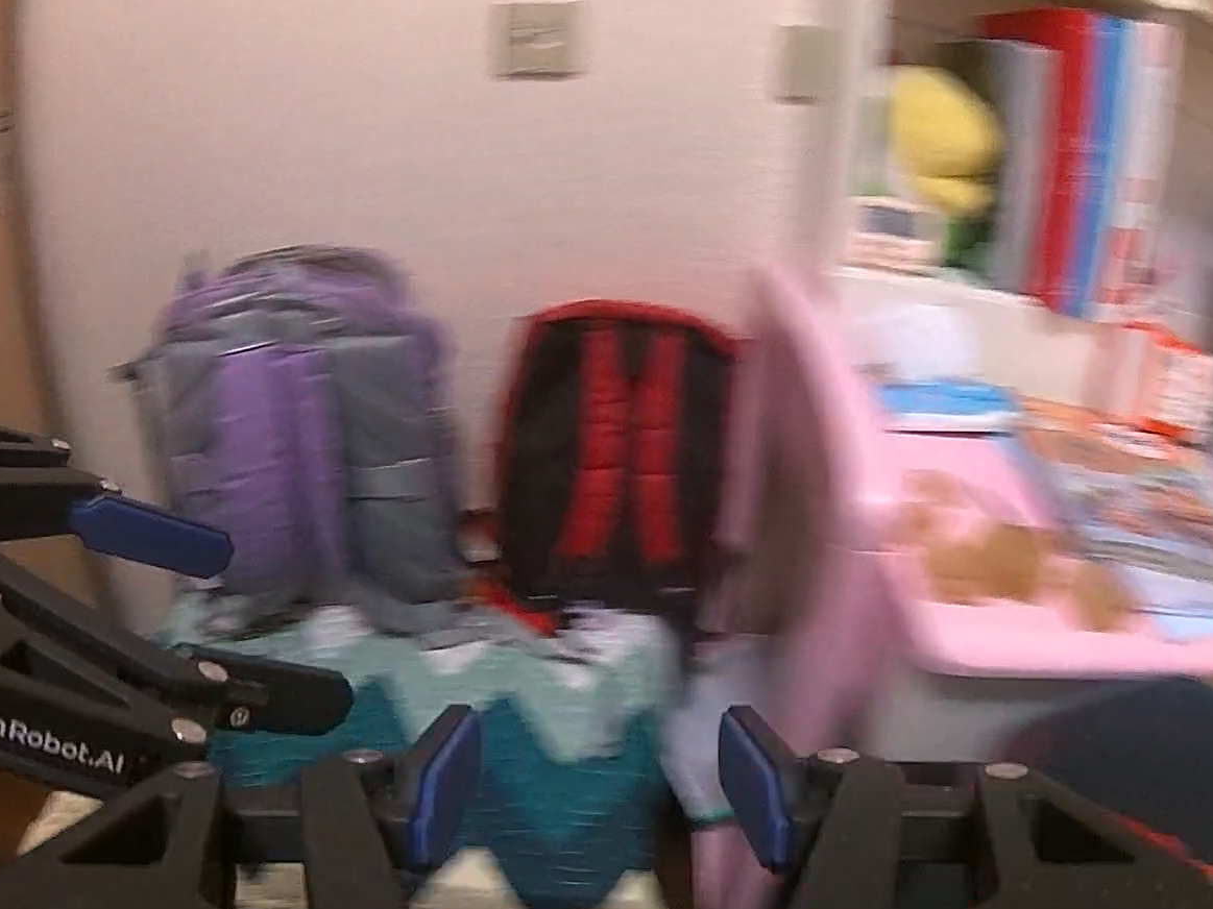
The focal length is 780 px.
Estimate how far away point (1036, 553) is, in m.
0.382
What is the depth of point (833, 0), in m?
0.562
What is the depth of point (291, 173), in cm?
76.1
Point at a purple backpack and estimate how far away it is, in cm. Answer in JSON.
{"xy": [306, 417], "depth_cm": 68.8}
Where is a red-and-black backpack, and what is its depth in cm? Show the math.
Pixel: (629, 459)
Endpoints: (592, 604), (627, 303)
Size in pixels = √((627 - 592)² + (604 - 303)²) = 303 px
True size ≈ 33.5 cm
Depth = focal length × true size / size in pixels = 780 × 33.5 / 303 = 86.2 cm
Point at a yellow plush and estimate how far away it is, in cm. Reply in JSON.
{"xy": [942, 136], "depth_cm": 56.1}
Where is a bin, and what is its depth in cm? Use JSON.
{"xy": [1171, 751], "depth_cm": 33.9}
